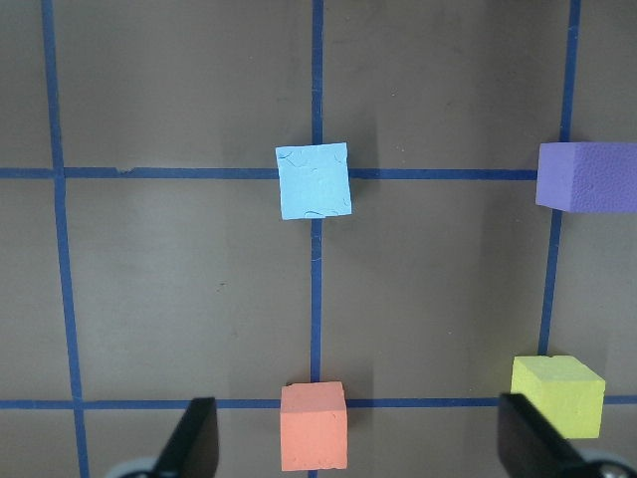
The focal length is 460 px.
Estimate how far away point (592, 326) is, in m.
0.475
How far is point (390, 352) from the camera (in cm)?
47.4
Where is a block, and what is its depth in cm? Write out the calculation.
Pixel: (313, 407)
Edges: (281, 426), (346, 426)
Size in the image = 346 - 281 = 65 px
True size ~ 6.0 cm
Depth = focal length * true size / size in the image = 460 * 6.0 / 65 = 42.5 cm
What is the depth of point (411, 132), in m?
0.437
